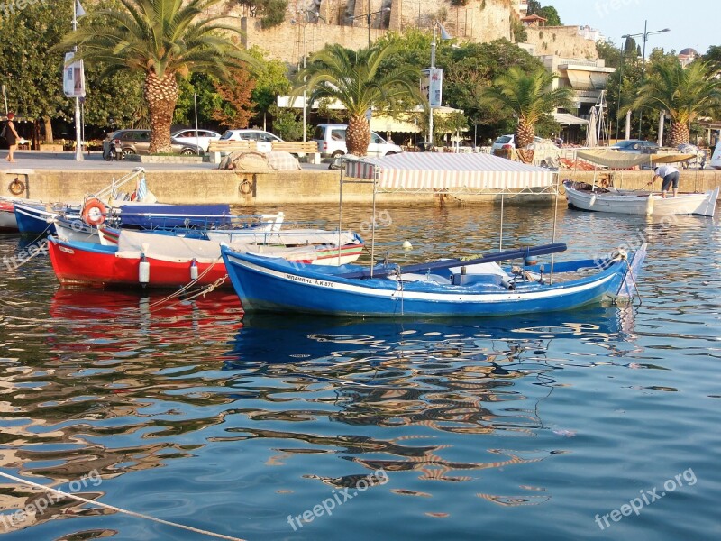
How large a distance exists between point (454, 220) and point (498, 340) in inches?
706

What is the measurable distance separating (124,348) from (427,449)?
5.99 metres

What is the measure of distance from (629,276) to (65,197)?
19093mm

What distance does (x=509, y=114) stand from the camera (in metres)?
55.0

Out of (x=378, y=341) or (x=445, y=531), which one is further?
(x=378, y=341)

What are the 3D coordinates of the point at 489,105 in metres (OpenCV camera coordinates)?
(7.54, -9.64, 51.06)

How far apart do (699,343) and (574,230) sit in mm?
16384

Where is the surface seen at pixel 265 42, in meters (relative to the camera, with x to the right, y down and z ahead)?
(-7.35, -17.59, 67.69)

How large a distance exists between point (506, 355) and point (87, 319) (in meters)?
7.17

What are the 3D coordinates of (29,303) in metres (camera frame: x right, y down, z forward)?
(-6.11, 0.61, 16.16)

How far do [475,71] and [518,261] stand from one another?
38721mm

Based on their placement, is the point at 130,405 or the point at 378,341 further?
the point at 378,341

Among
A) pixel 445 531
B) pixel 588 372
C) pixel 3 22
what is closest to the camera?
pixel 445 531

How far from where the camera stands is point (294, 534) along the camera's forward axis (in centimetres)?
701

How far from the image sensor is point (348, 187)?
3550 cm

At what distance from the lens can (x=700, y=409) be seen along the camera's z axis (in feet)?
33.6

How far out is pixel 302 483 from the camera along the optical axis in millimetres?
7883

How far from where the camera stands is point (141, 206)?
2091 centimetres

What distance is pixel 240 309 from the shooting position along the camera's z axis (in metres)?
16.2

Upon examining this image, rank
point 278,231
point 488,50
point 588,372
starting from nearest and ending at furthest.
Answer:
point 588,372, point 278,231, point 488,50

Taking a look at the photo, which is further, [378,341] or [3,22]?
[3,22]

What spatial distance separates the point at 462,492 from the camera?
7.73 metres

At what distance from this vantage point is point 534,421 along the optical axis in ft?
32.0
